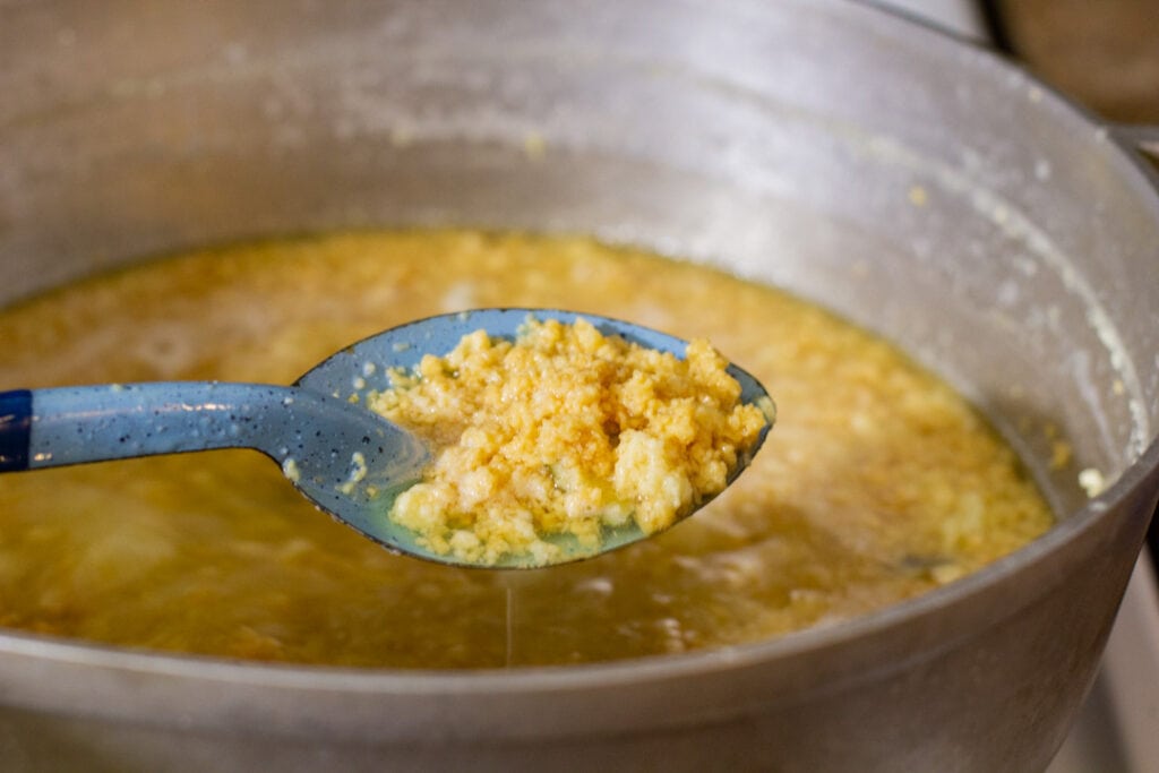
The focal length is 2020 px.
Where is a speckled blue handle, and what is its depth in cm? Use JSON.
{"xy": [155, 421], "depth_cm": 39.4}
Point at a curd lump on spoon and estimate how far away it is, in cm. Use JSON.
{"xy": [564, 439], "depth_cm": 39.6}
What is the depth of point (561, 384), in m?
0.399
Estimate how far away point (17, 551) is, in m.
0.455
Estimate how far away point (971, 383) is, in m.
0.525
